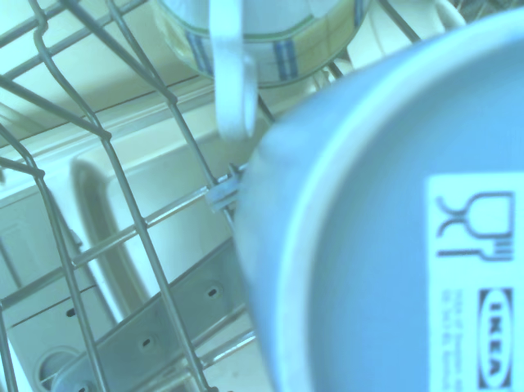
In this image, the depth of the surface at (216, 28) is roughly 13.3 cm.
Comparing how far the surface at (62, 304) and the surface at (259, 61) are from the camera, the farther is the surface at (62, 304).
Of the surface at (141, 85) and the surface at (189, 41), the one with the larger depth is the surface at (141, 85).
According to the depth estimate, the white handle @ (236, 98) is 14.4 cm from the camera.
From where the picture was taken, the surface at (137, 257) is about 46.1 cm away.
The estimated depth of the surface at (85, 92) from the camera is 45.0 cm.
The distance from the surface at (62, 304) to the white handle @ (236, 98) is 31.8 cm.
